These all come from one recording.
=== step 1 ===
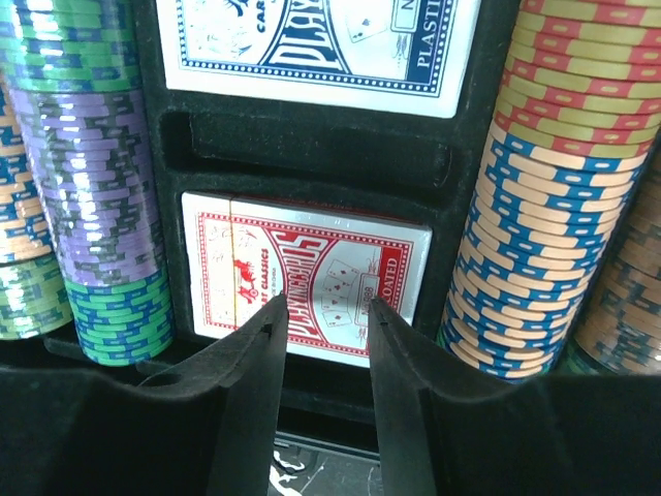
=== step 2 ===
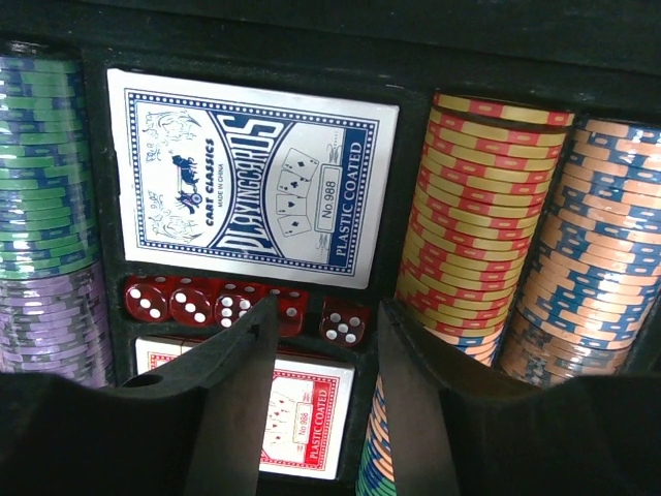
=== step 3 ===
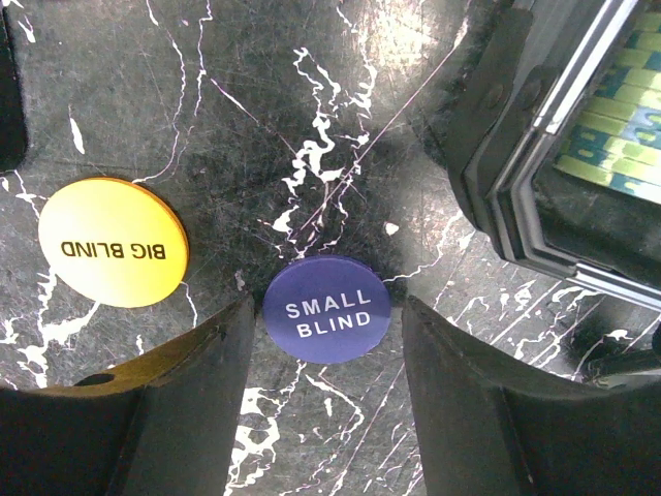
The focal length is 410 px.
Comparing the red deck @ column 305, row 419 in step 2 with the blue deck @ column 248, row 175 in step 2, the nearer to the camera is the blue deck.
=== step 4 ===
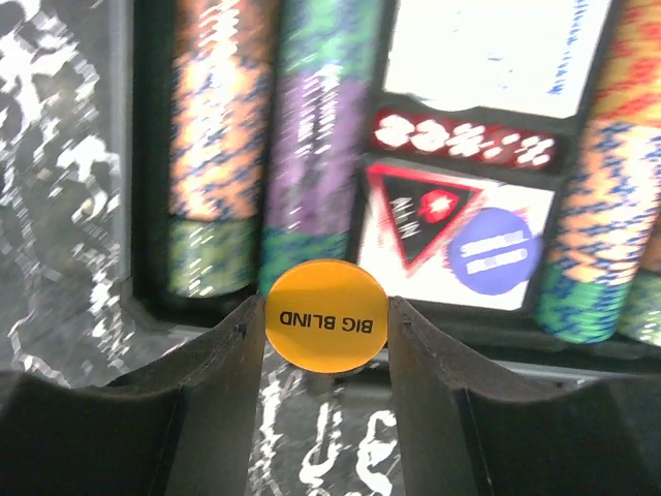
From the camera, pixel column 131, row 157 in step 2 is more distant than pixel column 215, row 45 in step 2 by 2.6 cm.
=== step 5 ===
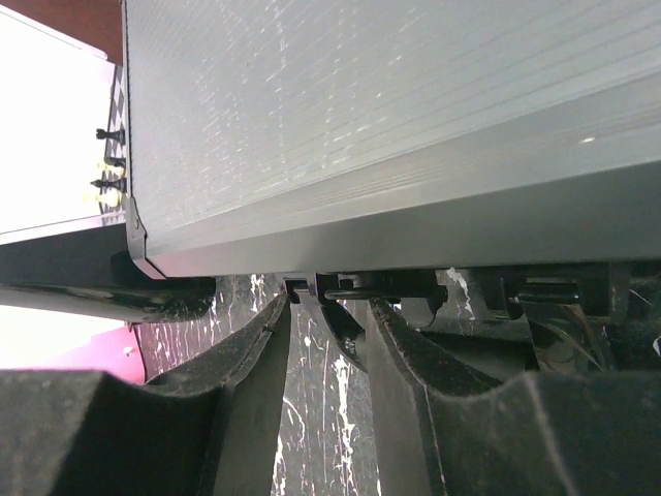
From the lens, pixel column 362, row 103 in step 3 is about 11.9 cm away.
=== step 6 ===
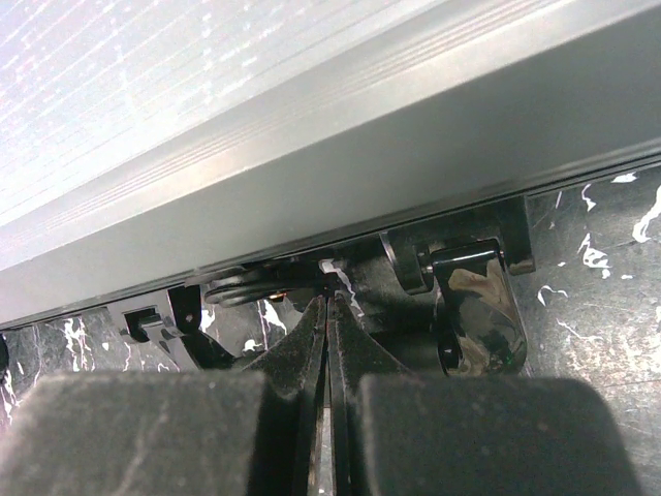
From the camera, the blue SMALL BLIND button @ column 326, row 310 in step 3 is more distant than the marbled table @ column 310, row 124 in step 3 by 2.5 cm.
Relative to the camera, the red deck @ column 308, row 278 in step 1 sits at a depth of 15.2 cm.
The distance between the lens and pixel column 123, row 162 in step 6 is 7.2 cm.
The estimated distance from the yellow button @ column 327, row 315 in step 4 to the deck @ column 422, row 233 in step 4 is 8.3 cm.
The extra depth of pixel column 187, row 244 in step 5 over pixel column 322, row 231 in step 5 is 6.8 cm.
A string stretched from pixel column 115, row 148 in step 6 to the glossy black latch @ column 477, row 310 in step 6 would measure 9.3 cm.
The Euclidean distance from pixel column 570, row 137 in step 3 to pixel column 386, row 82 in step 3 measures 5.2 cm.
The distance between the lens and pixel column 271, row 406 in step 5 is 10.2 cm.
